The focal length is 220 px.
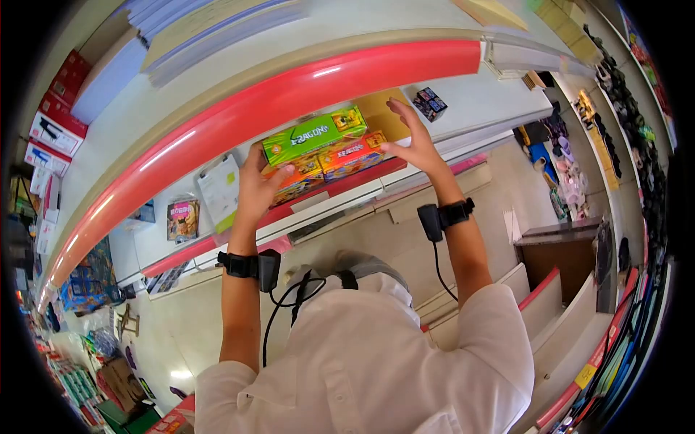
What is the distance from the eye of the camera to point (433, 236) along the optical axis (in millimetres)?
378

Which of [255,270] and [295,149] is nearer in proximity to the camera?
[295,149]

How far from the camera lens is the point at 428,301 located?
125.5 cm

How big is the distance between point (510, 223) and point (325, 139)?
1869 mm

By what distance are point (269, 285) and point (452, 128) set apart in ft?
2.656

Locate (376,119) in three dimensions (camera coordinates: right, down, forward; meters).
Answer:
(0.080, -0.219, 0.533)

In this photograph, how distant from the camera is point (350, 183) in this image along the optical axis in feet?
1.768

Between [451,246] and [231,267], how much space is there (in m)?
0.378

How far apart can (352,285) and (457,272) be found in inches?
8.33

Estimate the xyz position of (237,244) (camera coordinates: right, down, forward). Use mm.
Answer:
(-164, 59, 311)

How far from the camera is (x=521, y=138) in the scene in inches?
63.61

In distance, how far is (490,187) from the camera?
1.400 metres

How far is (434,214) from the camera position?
37.0cm

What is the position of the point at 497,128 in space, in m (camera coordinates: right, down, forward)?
(0.536, -0.273, 0.616)

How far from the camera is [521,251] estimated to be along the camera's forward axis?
1.366 m

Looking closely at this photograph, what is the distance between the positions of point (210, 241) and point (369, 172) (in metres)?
0.433

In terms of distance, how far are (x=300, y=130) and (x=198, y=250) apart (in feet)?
1.383

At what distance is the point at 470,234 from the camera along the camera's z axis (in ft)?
1.094

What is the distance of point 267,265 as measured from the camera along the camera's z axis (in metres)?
0.322
